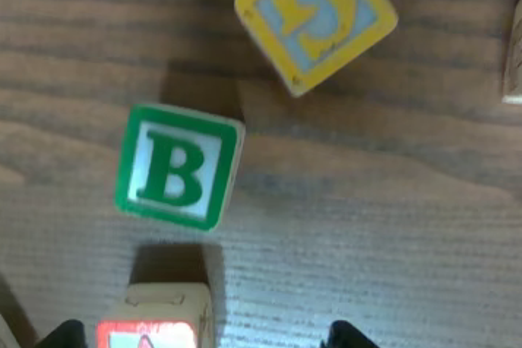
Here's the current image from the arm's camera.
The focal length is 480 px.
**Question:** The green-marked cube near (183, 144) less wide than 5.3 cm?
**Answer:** yes

